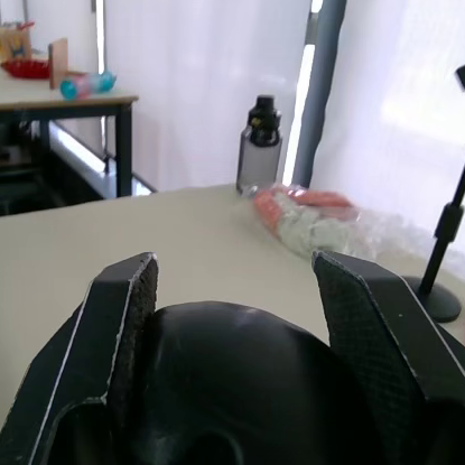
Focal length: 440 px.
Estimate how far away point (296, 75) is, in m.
1.123
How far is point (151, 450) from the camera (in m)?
0.062
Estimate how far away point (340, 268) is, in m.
0.084
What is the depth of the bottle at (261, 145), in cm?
92.5
